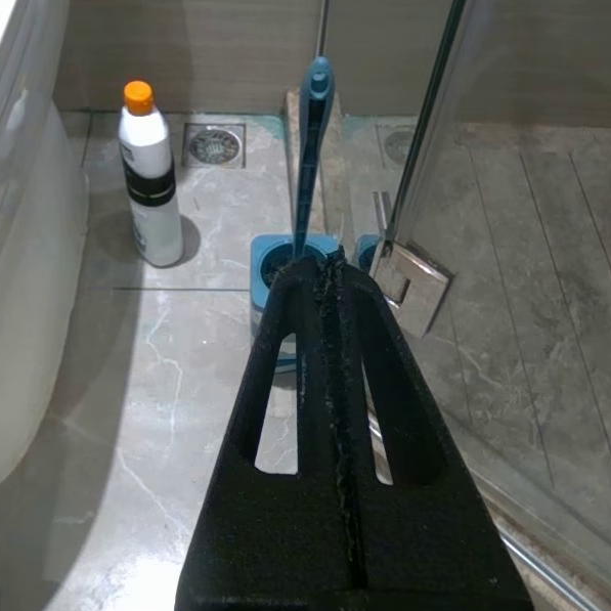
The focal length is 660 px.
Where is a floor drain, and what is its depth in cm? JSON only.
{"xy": [211, 138], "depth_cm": 109.3}
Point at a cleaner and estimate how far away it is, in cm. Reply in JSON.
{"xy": [143, 128], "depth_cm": 75.5}
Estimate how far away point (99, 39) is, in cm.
100.7
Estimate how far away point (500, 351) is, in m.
0.55
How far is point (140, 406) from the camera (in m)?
0.83
